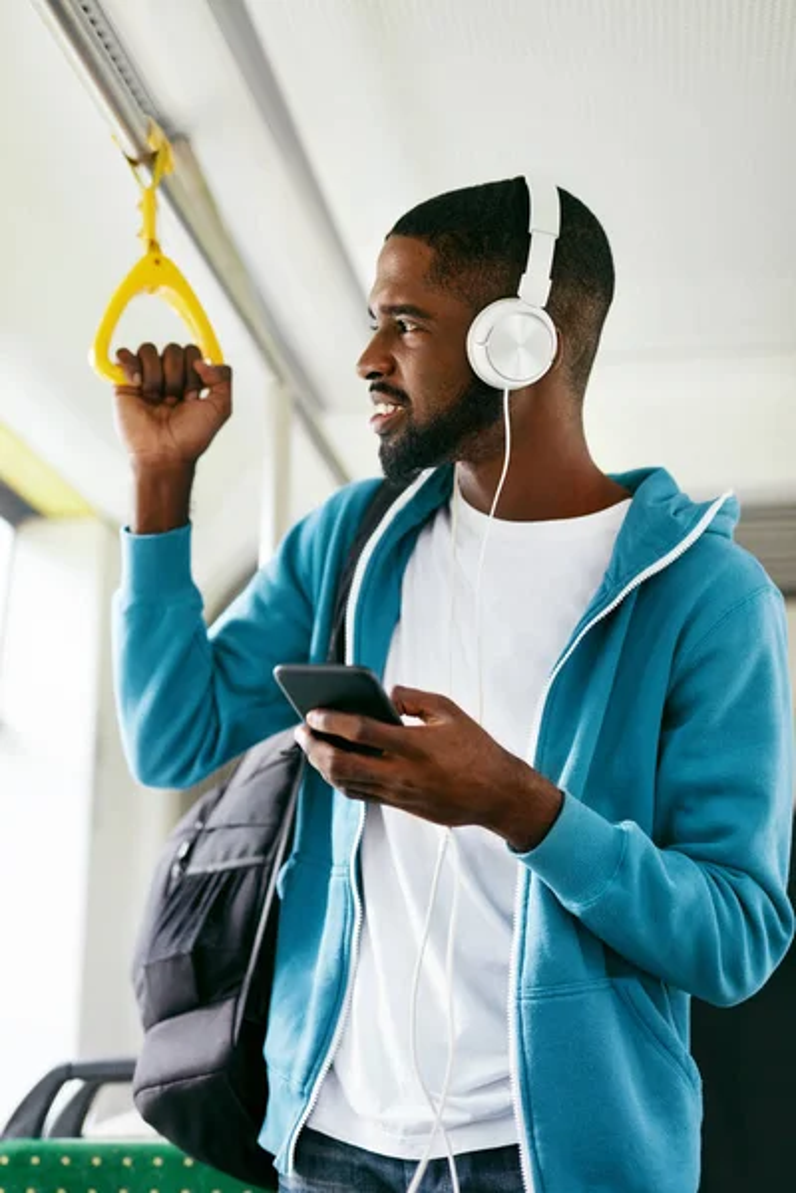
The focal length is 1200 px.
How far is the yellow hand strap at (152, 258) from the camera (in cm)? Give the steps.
Edge pixels: (151, 124), (209, 363)
Physical size ≈ 29.8 cm
Size in the image = √((209 − 151)² + (363 − 124)²) = 246 px
Depth = focal length × physical size ÷ size in the image = 1200 × 29.8 ÷ 246 = 145.4 cm
